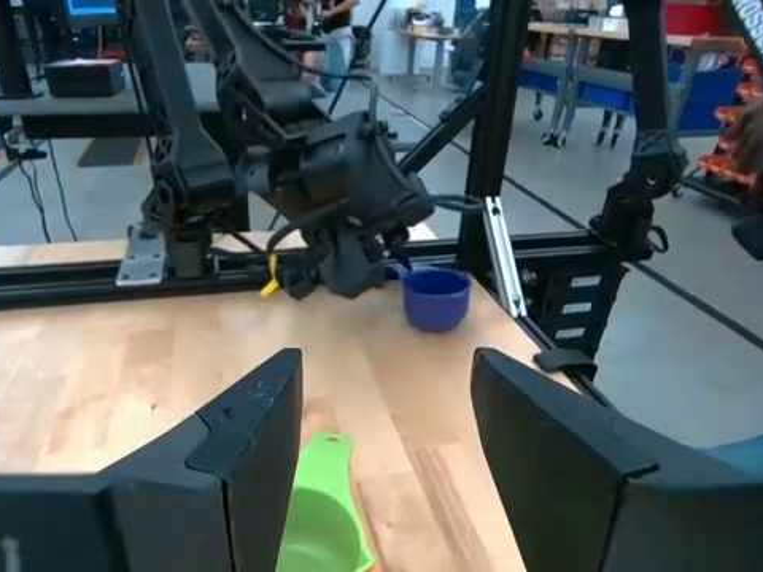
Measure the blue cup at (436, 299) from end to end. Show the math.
Actual size: about 6.6 cm
Edge pixels: (404, 299), (468, 299)
Size in the image = 468 - 404 = 64 px
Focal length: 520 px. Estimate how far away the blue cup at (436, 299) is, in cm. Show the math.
Depth = focal length * actual size / size in the image = 520 * 6.6 / 64 = 53.6 cm
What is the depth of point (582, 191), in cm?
356.1
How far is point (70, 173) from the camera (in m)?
3.535
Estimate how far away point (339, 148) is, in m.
0.431
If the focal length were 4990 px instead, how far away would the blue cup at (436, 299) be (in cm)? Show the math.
Depth = focal length * actual size / size in the image = 4990 * 6.6 / 64 = 514.6 cm
